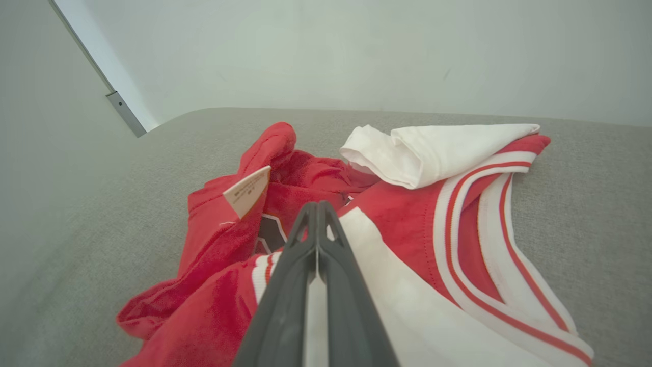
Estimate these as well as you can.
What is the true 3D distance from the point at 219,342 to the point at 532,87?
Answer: 511 mm
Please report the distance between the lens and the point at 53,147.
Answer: 818 mm
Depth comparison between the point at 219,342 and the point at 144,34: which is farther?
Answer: The point at 144,34
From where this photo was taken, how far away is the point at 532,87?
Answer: 374 mm
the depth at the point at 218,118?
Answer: 477 mm
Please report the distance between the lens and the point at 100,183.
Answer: 384 mm
